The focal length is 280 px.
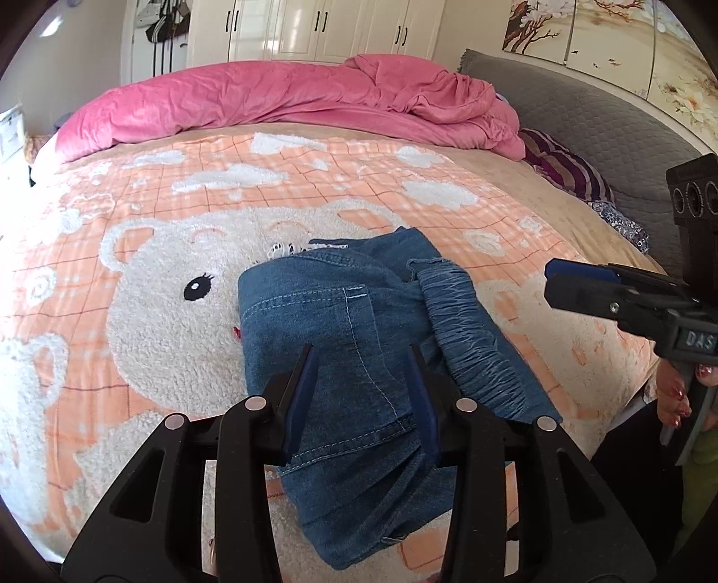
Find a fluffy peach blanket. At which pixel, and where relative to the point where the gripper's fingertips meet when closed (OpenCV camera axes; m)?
(135,224), offset (-0.271, -0.109, 0.118)

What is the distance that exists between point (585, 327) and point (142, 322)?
44.9cm

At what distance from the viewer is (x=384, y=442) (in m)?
0.110

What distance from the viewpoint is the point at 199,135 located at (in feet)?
1.774

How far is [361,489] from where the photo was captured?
92 mm

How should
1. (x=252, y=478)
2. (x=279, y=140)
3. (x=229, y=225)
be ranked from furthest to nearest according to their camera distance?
(x=279, y=140)
(x=229, y=225)
(x=252, y=478)

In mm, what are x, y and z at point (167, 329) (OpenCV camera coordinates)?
(-146, 33, 173)

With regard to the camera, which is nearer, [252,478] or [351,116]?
[252,478]

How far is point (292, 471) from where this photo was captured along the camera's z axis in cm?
10.4

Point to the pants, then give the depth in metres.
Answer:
(359, 350), 0.143 metres

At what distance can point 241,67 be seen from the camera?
563mm

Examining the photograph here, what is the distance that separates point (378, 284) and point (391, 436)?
0.299ft

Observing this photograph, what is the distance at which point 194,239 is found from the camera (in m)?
0.253

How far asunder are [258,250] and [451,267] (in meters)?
0.183

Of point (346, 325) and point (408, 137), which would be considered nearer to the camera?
point (346, 325)

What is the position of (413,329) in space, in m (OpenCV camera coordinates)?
(0.031, 0.025, 0.155)

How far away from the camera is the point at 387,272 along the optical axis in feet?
0.588

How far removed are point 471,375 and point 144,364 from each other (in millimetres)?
210

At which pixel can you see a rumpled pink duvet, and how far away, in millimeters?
[278, 103], 624 millimeters

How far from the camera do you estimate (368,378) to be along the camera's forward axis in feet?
0.438
